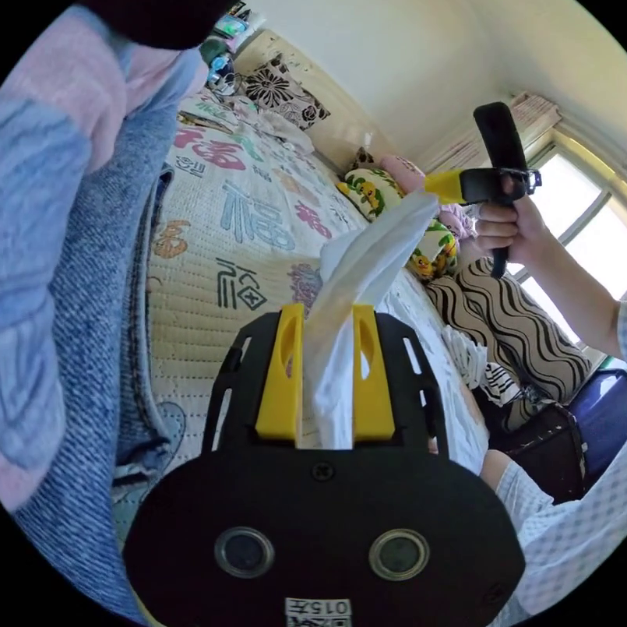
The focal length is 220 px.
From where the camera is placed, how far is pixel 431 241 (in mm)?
1483

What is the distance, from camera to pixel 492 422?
3.014 feet

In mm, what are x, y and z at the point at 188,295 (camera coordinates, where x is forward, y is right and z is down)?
(254, -158, -21)

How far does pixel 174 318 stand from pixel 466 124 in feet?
12.158

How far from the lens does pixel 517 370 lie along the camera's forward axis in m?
1.171

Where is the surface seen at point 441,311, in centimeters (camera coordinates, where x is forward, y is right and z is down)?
(162.8, 105.7, -0.9)

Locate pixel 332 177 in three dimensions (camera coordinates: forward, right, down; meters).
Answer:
(1.815, 0.168, -1.270)

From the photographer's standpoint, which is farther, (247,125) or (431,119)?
(431,119)

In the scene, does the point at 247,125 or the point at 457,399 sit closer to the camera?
the point at 457,399

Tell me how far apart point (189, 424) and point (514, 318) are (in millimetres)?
1988

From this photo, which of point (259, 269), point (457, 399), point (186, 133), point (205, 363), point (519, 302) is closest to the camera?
point (205, 363)

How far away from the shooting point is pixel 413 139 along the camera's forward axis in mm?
2165

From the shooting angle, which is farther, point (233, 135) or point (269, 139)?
point (269, 139)

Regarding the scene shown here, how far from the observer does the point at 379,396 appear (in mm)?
72

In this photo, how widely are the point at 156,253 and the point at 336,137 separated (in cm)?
261.0

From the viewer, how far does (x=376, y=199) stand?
1.681 meters

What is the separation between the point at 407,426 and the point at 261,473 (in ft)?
0.152

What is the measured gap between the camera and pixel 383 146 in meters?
2.186

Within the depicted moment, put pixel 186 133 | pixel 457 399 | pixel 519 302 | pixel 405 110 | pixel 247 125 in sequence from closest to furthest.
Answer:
1. pixel 186 133
2. pixel 457 399
3. pixel 247 125
4. pixel 519 302
5. pixel 405 110

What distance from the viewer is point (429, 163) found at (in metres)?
2.154

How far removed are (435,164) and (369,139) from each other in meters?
0.897

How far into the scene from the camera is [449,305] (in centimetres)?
160.6

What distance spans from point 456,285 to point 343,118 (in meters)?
2.149
